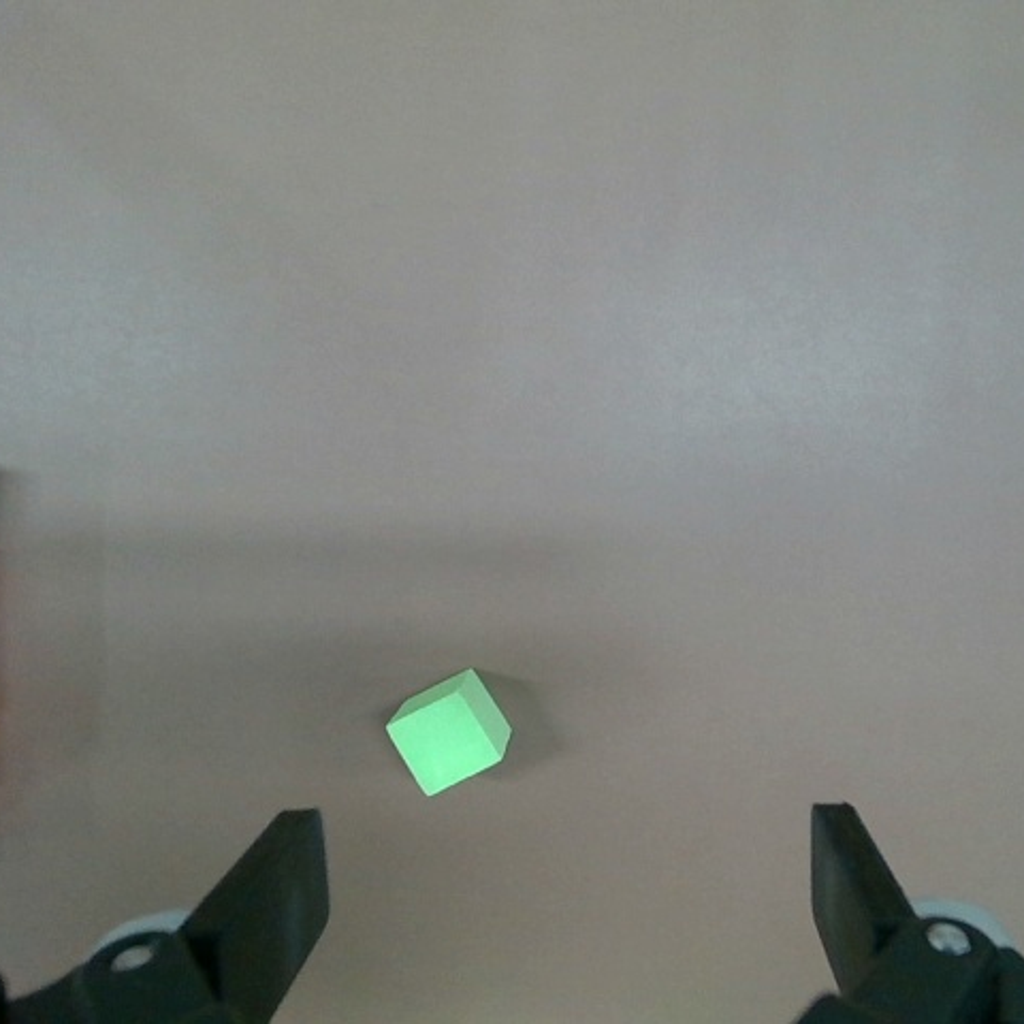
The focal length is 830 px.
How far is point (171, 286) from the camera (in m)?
0.603
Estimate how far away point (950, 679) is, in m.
0.634
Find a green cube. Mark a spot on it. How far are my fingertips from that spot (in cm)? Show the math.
Where the fingertips would meet: pixel (571, 816), depth ≈ 16.4 cm
Green cube: pixel (446, 730), depth ≈ 57.3 cm
Forward = object depth - fingertip depth = 57.3 - 16.4 = 40.9 cm
Right of the fingertips ≈ -11.3 cm
Down from the fingertips ≈ 9.0 cm
Total distance = √(forward² + right² + down²) = √(40.9² + (-11.3)² + 9.0²) = 43.4 cm
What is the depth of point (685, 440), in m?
0.615
